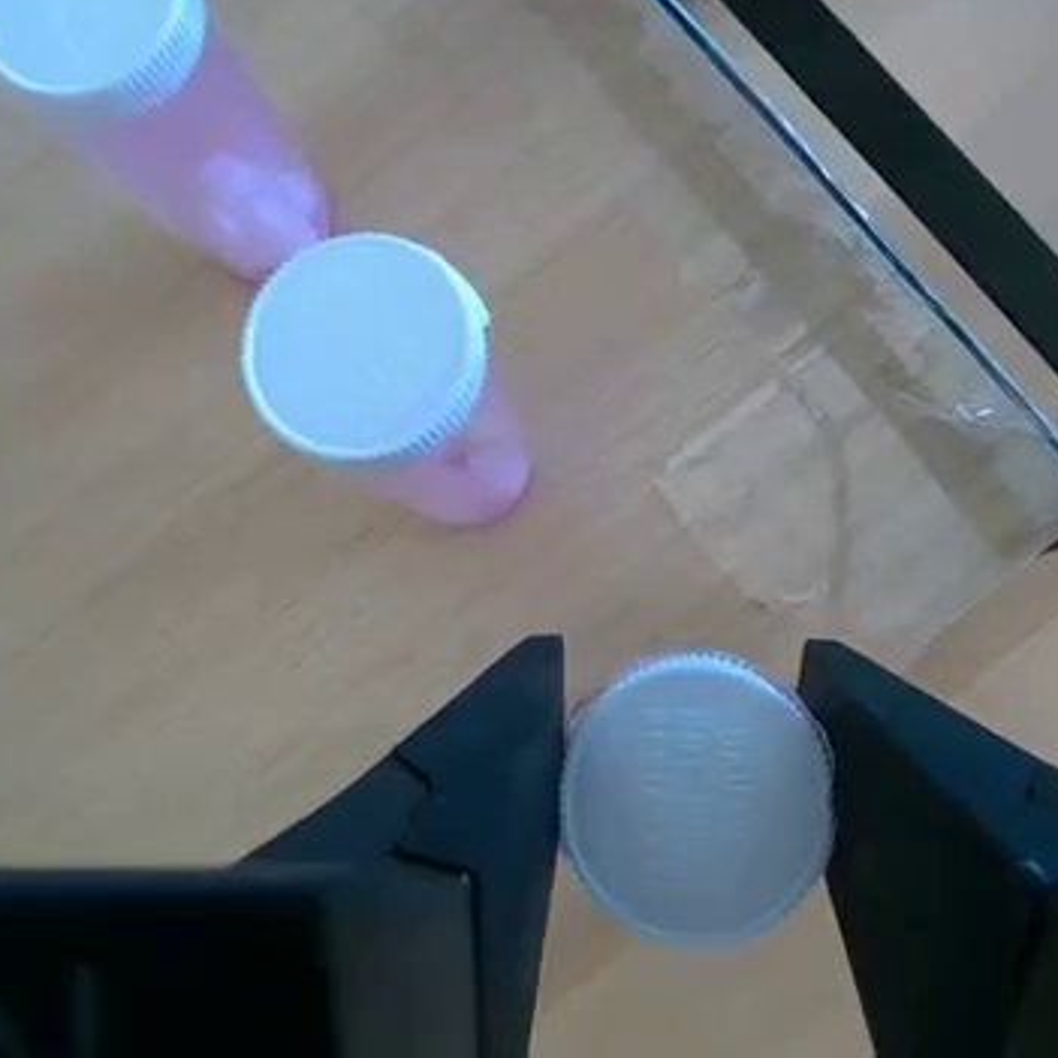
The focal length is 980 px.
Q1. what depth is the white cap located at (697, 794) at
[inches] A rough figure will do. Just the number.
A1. 4

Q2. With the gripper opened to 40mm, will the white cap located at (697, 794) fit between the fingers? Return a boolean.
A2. True

